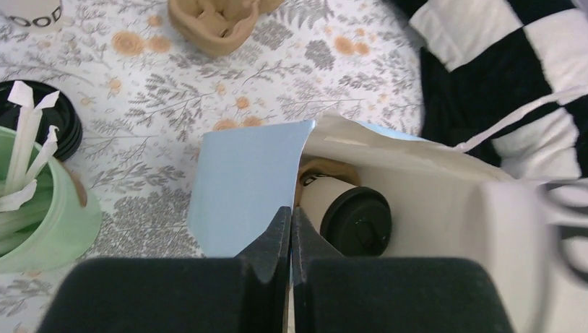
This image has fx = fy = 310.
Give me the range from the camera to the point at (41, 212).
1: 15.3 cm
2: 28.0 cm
2
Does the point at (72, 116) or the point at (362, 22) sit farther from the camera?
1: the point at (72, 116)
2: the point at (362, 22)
2
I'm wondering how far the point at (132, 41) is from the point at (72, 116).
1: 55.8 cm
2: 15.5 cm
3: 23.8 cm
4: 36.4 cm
2
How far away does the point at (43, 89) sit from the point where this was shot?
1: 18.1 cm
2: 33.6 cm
2
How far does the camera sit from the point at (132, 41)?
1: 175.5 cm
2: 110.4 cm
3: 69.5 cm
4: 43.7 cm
4
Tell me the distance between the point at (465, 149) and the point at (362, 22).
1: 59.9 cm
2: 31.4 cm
2
